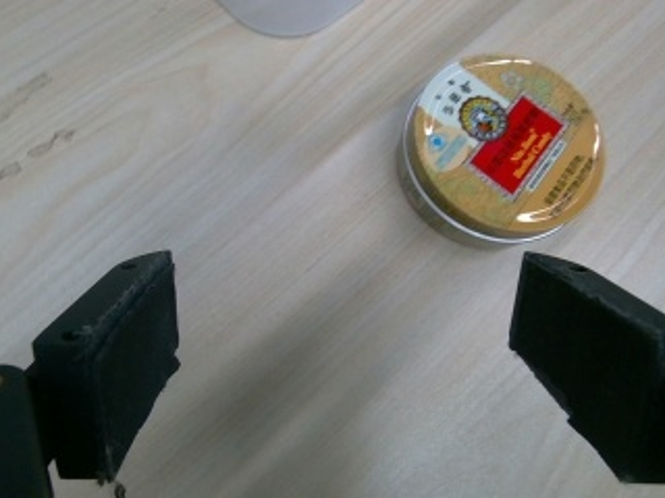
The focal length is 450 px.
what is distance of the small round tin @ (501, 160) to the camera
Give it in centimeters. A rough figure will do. 15 cm
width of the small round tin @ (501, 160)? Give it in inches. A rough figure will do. 3 in
